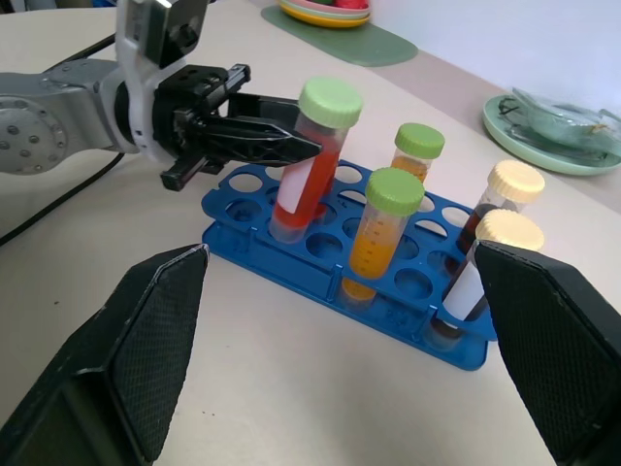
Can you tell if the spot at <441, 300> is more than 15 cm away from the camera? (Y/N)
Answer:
Y.
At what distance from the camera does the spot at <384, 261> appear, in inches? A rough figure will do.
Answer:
10 in.
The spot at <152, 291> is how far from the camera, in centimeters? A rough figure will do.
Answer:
7 cm.
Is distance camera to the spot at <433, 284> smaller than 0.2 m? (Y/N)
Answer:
N.
